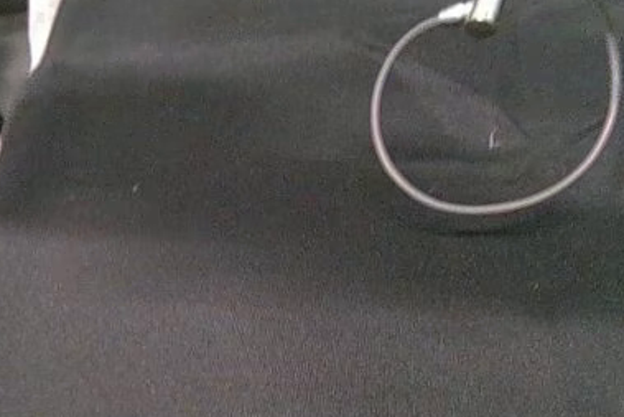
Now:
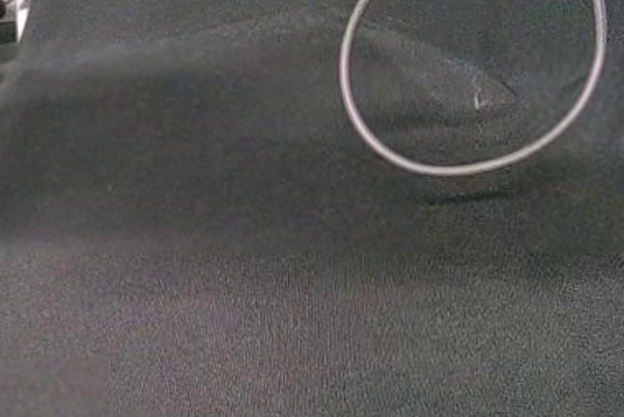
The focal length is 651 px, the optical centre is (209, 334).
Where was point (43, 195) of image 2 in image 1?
[68, 190]
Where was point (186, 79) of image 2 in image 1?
[214, 89]
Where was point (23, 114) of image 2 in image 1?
[52, 107]
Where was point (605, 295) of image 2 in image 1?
[595, 337]
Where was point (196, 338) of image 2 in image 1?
[211, 344]
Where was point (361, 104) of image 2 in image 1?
[385, 136]
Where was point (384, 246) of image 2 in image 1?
[395, 271]
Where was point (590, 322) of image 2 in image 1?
[580, 361]
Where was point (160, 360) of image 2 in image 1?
[175, 361]
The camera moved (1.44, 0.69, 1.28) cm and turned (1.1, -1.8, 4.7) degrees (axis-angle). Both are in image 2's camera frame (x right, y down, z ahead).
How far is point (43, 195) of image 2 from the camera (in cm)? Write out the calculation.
Match in image 1: (68, 190)
Lens distortion: small
Without the rotation = (68, 190) rotated by (-1.1, 1.8, -4.7) degrees = (79, 215)
Parallax in x = 79 - 43 = 36 px
Pixels from centre = 79 - 209 = -130 px
Depth = (focal length * move right - pixels from centre * move ahead) / parallax = (651 * 1.44 - (-130) * 1.28) / 36 = (937.44 - (-166.4)) / 36 = 1103.84 / 36 = 30.7 cm
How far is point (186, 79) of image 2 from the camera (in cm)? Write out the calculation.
Match in image 1: (214, 89)
Lens distortion: small
Without the rotation = (214, 89) rotated by (-1.1, 1.8, -4.7) degrees = (215, 103)
Parallax in x = 215 - 186 = 29 px
Pixels from centre = 215 - 209 = 6 px
Depth = (focal length * move right - pixels from centre * move ahead) / parallax = (651 * 1.44 - 6 * 1.28) / 29 = (937.44 - 7.68) / 29 = 929.76 / 29 = 32.1 cm
